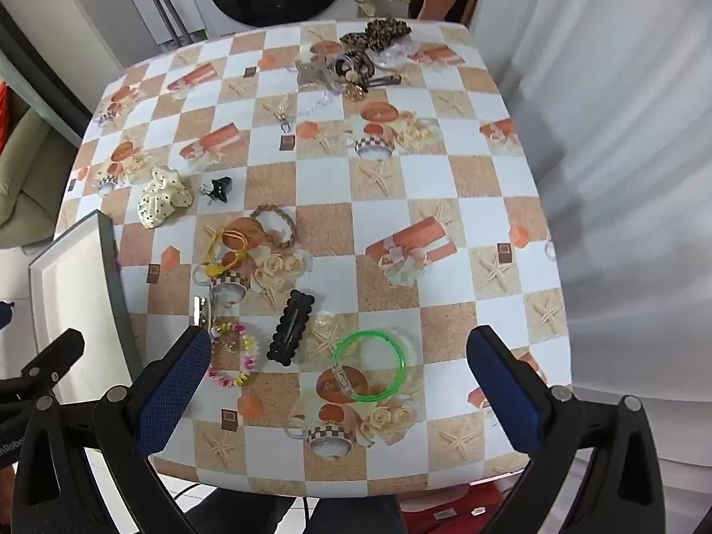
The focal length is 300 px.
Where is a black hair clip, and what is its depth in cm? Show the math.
Position in the image: (284, 345)
Edge pixels: (277, 362), (304, 293)
Span in the image = sqrt((304 - 277)^2 + (362 - 293)^2) = 74 px
Actual span ≈ 8.0 cm
Distance = focal length * actual span / span in the image = 300 * 8.0 / 74 = 32.4 cm
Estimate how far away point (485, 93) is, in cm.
41.0
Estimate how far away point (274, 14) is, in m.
0.867
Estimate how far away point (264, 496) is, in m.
0.254
